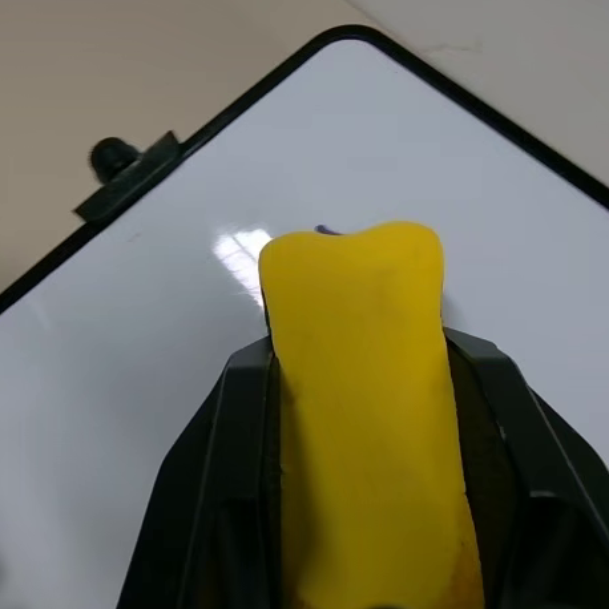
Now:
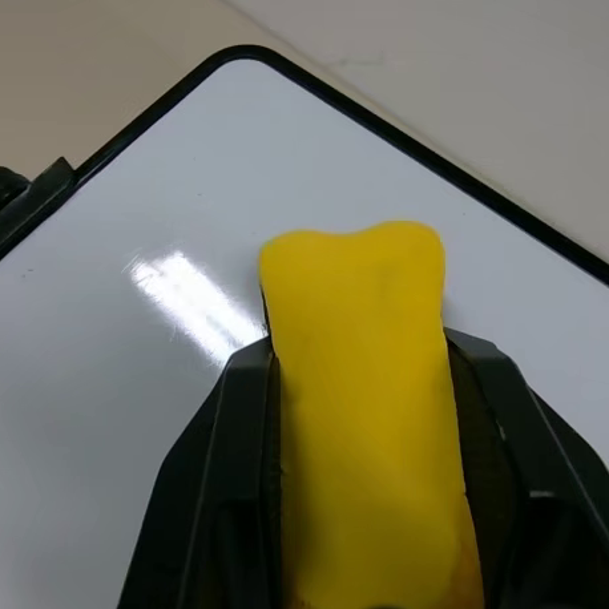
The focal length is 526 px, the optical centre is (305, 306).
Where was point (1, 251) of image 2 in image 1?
[111, 217]
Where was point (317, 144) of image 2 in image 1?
[417, 127]
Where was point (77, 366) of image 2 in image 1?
[174, 329]
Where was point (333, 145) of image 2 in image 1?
[433, 129]
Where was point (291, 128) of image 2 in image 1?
[392, 110]
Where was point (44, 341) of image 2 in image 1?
[145, 303]
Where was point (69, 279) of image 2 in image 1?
[171, 247]
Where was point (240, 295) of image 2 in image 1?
hidden
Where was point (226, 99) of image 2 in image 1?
[329, 79]
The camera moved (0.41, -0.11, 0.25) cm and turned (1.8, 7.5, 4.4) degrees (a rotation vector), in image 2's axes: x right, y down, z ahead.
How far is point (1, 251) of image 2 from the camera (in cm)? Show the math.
In image 1: (111, 217)
Lens distortion: small
With the camera's turn undone = (111, 217) rotated by (-1.8, -7.5, -4.4) degrees = (23, 248)
Shift in x = 23 − 1 = 22 px
Pixels from centre = 23 − 305 = -282 px
Depth = (focal length × move right − pixels from centre × move ahead) / shift = (526 × 0.41 − (-282) × 0.25) / 22 = (215.66 − (-70.5)) / 22 = 286.16 / 22 = 13.0 cm
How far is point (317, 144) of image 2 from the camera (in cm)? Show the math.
In image 1: (417, 127)
Lens distortion: small
With the camera's turn undone = (417, 127) rotated by (-1.8, -7.5, -4.4) degrees = (333, 143)
Shift in x = 333 − 317 = 16 px
Pixels from centre = 333 − 305 = 28 px
Depth = (focal length × move right − pixels from centre × move ahead) / shift = (526 × 0.41 − 28 × 0.25) / 16 = (215.66 − 7) / 16 = 208.66 / 16 = 13.0 cm
